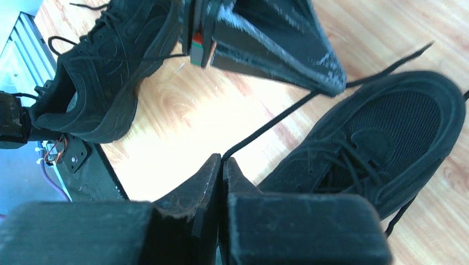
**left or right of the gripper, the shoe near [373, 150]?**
right

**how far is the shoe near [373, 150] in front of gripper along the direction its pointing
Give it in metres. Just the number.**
0.018

